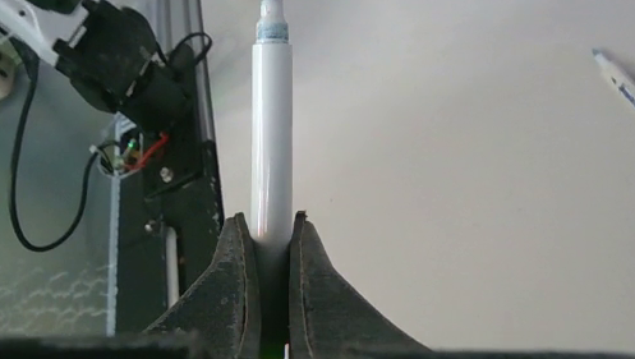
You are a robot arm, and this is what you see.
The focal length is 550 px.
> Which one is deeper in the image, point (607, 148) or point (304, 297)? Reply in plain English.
Point (607, 148) sits farther back.
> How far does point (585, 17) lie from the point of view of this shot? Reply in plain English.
Estimated at 42.9 cm.
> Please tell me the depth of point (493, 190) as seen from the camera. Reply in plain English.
Maybe 39.6 cm.
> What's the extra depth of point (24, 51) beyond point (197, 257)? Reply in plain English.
The gap is 30.9 cm.
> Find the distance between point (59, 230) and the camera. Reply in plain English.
Somewhere near 59.4 cm.
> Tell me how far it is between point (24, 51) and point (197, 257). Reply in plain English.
Around 52.8 cm.
